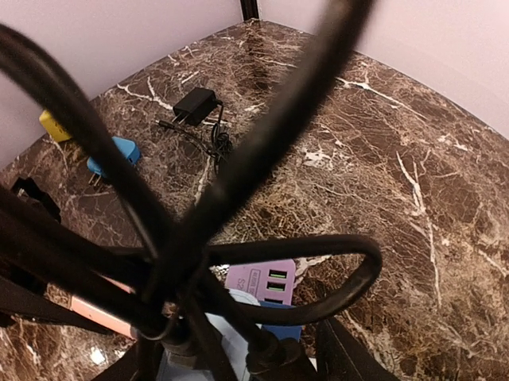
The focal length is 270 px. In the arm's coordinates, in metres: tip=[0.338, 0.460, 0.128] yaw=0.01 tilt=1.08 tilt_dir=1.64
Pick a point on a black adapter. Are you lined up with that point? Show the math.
Black adapter: at (199, 103)
Spot straight below the gripper: (247, 329)
Gap right in the image ≈ -0.071 m
Gap up in the image ≈ 0.271 m
Image right, in the arm's axes = (cos(yaw), sin(yaw)) = (cos(0.01), sin(0.01)) = (1.000, 0.010)
Image up, in the arm's axes = (-sin(yaw), cos(yaw)) = (-0.010, 1.000)
Move = gap right × image right + gap up × image up = -0.071 × (1.000, 0.010) + 0.271 × (-0.010, 1.000) = (-0.074, 0.270) m
Goal = tip + move = (0.338, 0.460) + (-0.074, 0.270) = (0.264, 0.730) m
Distance to move = √((-0.074)² + 0.270²) = 0.280 m
Lined up (within 0.02 m)? 0.280 ≥ 0.02, so no
